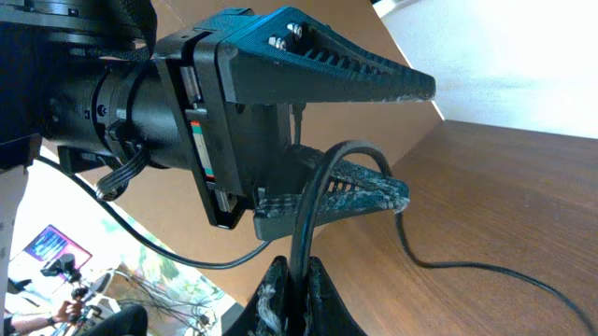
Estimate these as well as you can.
Q: distance camera the surface at (75, 224)
Answer in m. Roughly is fine.
A: 2.10
Q: Please tell me the depth of the surface at (107, 306) as seen from the camera. Answer in m. Roughly is fine.
A: 1.91
Q: Along the viewing direction, how far away is the surface at (149, 18)? Answer in m. Roughly is fine.
A: 0.17
Q: Tell me the distance from the camera to the surface at (260, 80). Answer in m. Roughly is fine.
A: 0.10
Q: Given the surface at (269, 262) and the surface at (128, 96), return the one farther from the camera.
A: surface at (269, 262)
